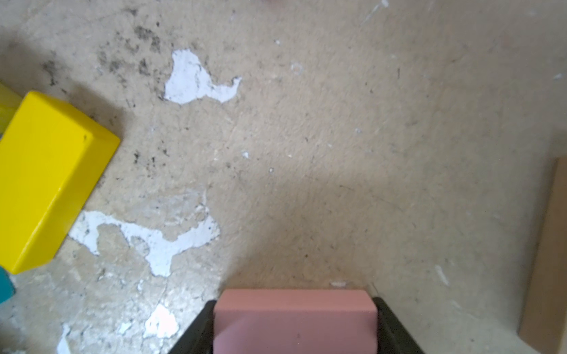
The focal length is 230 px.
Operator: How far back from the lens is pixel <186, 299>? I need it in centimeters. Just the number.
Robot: 9.9
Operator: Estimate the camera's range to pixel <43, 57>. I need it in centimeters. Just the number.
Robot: 10.0
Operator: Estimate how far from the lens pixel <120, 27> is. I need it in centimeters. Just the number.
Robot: 9.9
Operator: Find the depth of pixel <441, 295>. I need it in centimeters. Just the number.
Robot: 9.6
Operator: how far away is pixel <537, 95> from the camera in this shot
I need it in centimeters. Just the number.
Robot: 9.4
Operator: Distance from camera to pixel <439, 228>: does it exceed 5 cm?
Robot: yes
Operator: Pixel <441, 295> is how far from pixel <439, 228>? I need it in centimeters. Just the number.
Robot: 2.7
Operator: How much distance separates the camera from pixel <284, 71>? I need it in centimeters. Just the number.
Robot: 9.7
